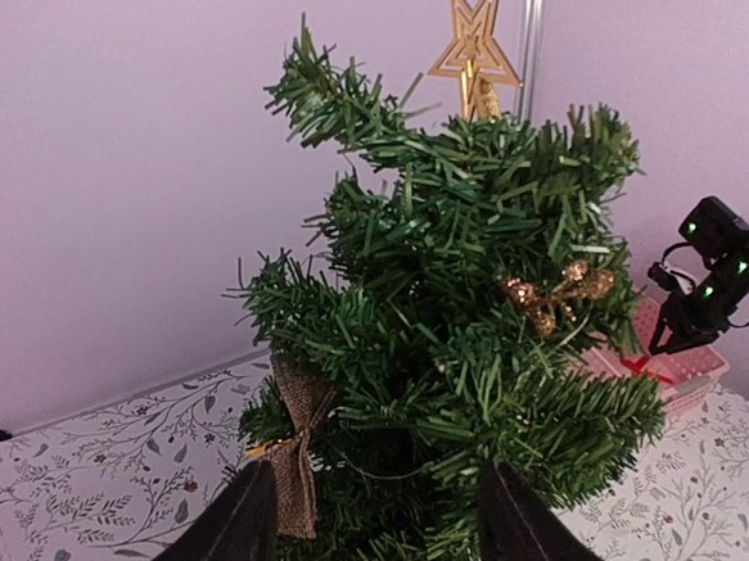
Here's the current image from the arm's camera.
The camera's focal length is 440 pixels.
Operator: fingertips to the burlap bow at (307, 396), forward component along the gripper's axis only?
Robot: Around 9.5 cm
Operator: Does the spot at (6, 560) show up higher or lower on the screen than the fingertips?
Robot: Lower
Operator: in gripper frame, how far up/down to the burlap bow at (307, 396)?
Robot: Down by 6.1 cm
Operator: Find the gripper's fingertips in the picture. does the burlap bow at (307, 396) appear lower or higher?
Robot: Higher
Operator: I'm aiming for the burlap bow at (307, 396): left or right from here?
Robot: Left
